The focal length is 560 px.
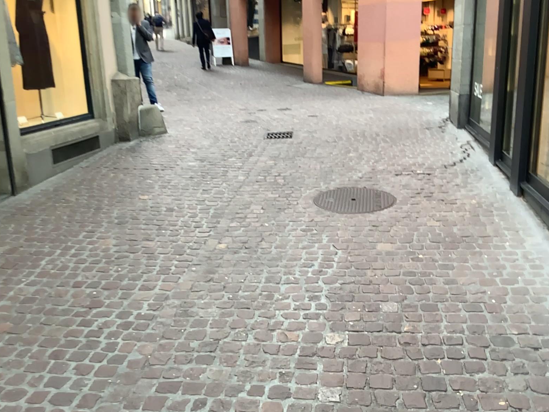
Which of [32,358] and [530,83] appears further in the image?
[530,83]

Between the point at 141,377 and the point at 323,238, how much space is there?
1.82 meters

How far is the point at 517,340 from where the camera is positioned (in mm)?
2591

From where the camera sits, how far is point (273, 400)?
2325mm

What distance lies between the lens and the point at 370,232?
401 centimetres

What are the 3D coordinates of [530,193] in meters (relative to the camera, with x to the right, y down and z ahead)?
(2.01, -0.10, 4.36)

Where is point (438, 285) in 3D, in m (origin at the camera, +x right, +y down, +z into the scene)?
(0.93, 0.45, 3.17)

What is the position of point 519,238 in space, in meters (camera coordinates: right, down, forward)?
(1.64, 0.21, 3.72)

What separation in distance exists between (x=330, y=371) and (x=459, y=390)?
545mm

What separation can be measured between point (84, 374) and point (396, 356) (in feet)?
4.71

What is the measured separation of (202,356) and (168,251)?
135 centimetres

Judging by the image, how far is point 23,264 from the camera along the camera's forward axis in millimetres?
3742

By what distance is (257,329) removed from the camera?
9.40 ft

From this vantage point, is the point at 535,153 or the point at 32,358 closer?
the point at 32,358

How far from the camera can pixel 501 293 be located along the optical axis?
302 centimetres

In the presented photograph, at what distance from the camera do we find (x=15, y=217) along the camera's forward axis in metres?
4.60

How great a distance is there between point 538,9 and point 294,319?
307 centimetres

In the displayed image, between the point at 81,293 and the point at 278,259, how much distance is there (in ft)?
4.08

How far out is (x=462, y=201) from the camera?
4.52 meters

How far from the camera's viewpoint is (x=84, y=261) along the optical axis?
148 inches
